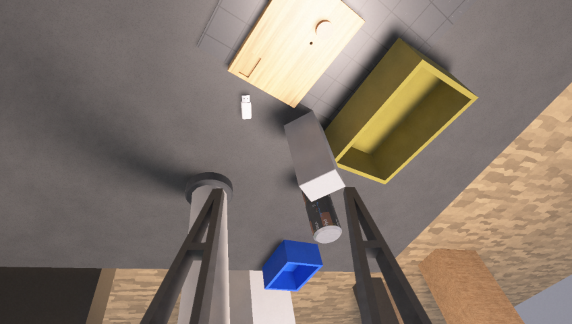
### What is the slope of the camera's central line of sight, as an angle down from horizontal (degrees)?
46

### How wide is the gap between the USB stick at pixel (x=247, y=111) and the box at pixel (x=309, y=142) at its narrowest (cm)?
6

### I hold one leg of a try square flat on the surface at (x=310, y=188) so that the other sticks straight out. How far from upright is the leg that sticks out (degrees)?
0

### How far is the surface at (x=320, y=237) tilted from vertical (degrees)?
89

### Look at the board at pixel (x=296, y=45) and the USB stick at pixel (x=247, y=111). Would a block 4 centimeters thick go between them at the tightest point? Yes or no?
No

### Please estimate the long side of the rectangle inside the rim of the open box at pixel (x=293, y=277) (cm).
13

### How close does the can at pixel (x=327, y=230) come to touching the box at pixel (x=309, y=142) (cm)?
10

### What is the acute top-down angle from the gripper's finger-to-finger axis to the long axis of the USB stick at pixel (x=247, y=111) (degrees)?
87

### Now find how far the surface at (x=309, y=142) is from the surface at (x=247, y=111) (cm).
11

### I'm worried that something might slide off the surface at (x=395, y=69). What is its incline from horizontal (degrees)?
90

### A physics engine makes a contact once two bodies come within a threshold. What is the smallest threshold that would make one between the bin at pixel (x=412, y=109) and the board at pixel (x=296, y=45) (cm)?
7

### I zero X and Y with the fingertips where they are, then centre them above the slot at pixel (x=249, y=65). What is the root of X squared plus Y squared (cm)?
9

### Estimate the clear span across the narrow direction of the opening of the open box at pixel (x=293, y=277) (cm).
9

